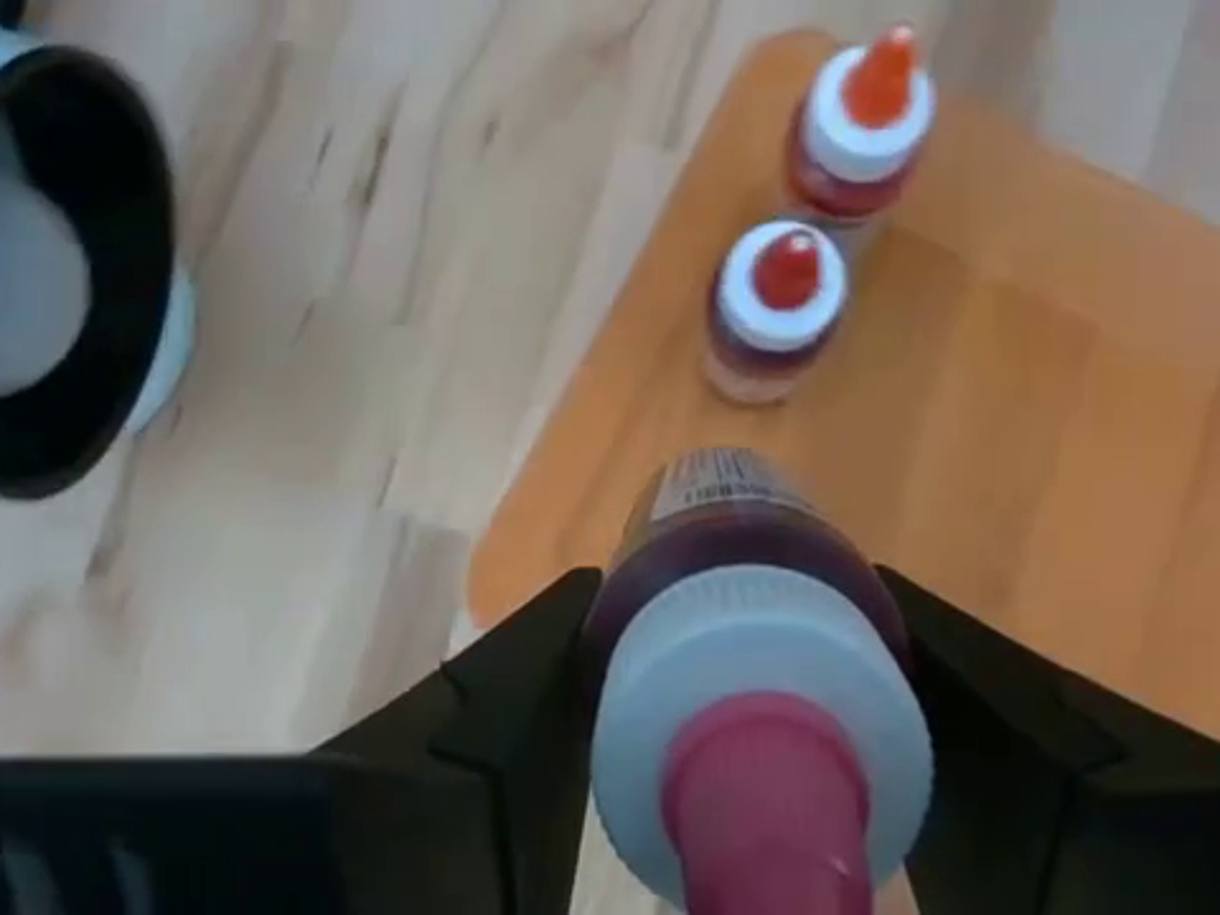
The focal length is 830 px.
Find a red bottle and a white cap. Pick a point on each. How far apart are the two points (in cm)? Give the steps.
Red bottle: pixel (865, 115), depth ≈ 18.2 cm
White cap: pixel (773, 329), depth ≈ 18.5 cm
Offset across the image ≈ 5.1 cm
Depth offset = 18.5 − 18.2 = 0.3 cm
Distance = √(offset across the image² + depth offset²) = √(5.1² + 0.3²) = 5.1 cm
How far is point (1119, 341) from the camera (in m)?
0.277
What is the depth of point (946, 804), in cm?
7.5
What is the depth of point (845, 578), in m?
0.079
